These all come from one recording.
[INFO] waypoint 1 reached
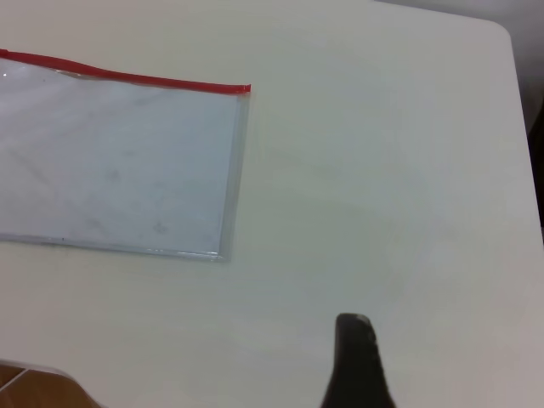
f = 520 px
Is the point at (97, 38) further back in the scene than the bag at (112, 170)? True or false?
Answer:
True
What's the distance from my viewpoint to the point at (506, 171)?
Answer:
59.7 centimeters
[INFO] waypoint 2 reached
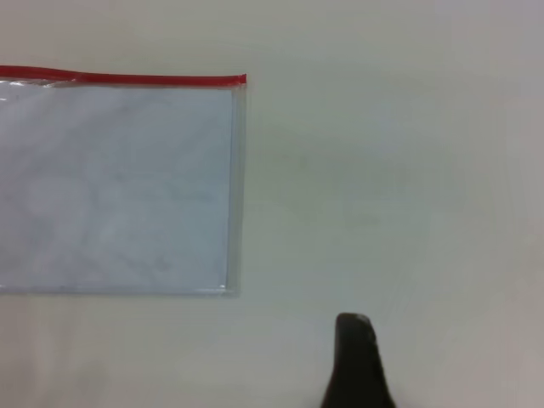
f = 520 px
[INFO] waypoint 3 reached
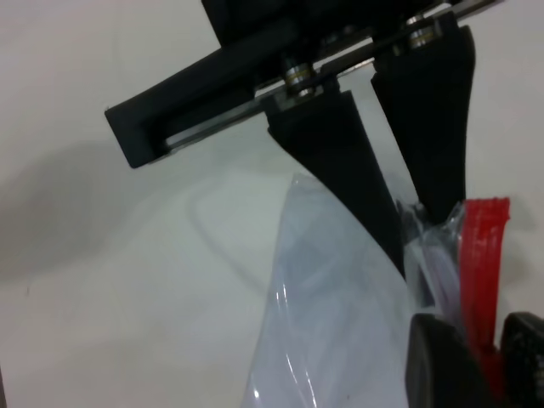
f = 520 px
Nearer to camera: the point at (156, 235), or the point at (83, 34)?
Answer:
The point at (156, 235)
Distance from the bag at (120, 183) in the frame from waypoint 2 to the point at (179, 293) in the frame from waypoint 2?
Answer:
12.8 centimeters
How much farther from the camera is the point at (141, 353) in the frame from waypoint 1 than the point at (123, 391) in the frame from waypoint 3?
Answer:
10.5 centimeters
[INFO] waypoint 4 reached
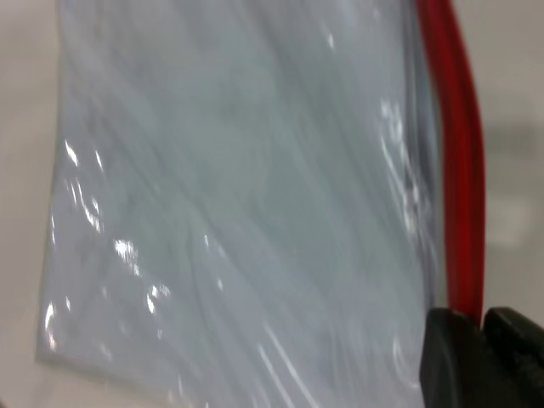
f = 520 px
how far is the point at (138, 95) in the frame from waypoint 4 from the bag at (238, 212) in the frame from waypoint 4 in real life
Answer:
7.7 centimeters
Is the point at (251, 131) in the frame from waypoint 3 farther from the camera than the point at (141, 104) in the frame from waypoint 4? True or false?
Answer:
True
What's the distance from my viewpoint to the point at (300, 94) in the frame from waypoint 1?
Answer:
63.5 centimeters
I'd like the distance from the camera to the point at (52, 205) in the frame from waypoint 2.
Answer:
50.7 centimeters
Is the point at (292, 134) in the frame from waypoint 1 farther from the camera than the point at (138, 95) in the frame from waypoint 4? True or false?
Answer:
True
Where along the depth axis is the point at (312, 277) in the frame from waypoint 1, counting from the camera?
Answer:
50.6 centimeters
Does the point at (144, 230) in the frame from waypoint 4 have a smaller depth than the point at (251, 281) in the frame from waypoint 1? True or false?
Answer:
True
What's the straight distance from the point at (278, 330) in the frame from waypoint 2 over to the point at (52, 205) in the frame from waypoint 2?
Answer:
25.0 centimeters
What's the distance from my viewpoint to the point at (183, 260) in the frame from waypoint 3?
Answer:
38.1 centimeters
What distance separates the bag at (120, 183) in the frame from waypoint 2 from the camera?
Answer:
51.5 centimeters
